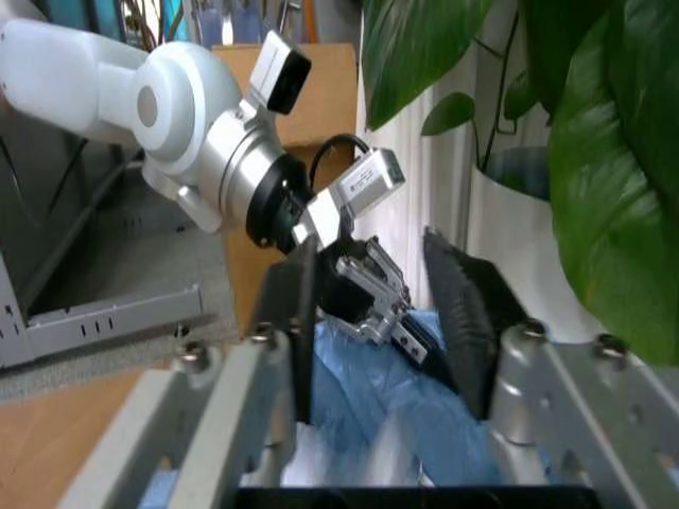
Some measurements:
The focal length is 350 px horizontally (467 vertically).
The surface at column 123, row 312 vs the surface at column 573, row 296: is the first one nearer the camera?
no
the depth at the surface at column 631, row 261? Roughly is fine.
10 inches
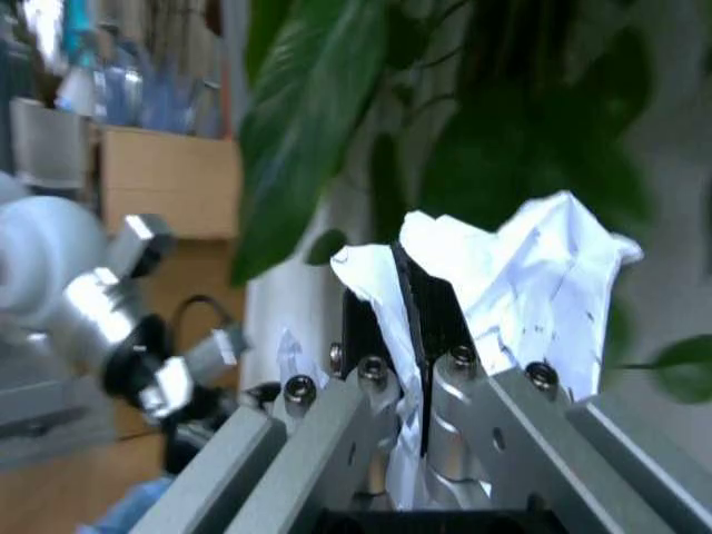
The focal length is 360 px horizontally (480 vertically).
the depth at the surface at column 305, row 330? Roughly is fine.
30 inches
